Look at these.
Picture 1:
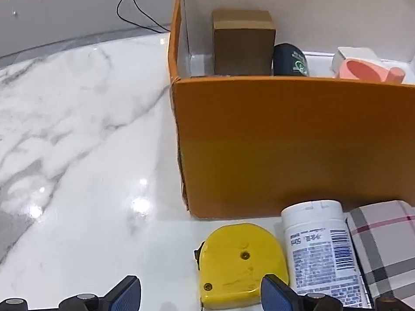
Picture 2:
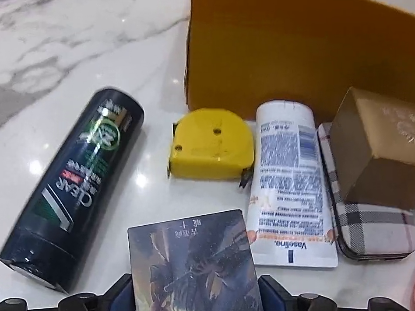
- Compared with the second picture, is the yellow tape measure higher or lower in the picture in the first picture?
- lower
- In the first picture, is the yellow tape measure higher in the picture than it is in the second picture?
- no
